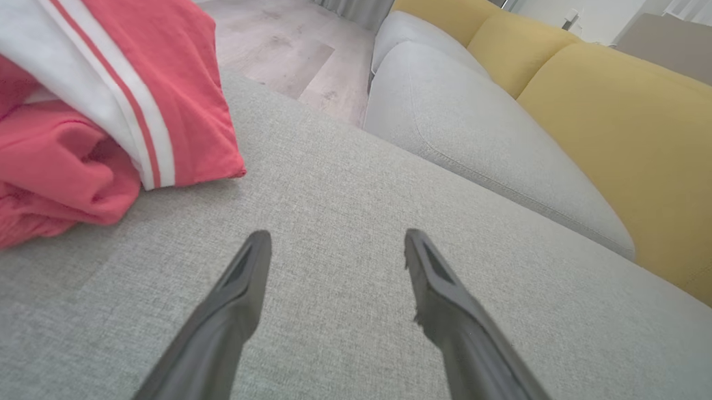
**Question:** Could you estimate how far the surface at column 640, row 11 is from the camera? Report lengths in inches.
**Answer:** Estimated at 59.2 inches.

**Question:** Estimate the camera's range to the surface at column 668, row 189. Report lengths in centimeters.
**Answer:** I'd say 74.3 centimeters.

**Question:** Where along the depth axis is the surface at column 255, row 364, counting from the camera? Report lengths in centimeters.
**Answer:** 14.2 centimeters, roughly.

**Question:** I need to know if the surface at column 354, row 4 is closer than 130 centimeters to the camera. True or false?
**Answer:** False

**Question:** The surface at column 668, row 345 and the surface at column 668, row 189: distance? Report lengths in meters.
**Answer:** Approximately 0.600 meters.

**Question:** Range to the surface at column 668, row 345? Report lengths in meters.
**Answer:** I'd estimate 0.312 meters.

